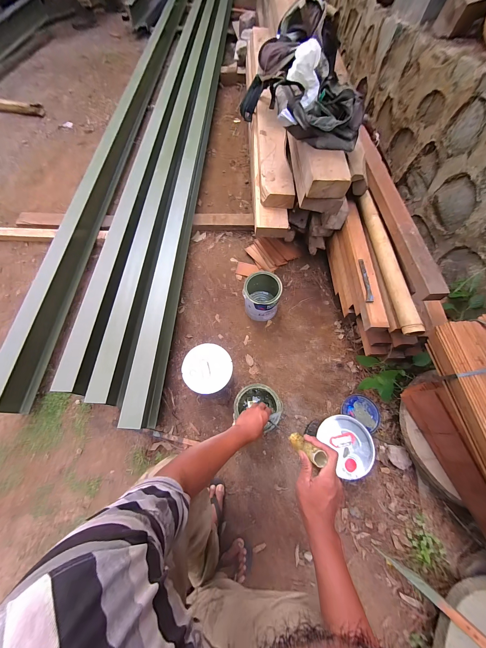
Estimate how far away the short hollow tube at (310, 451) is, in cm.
48.9
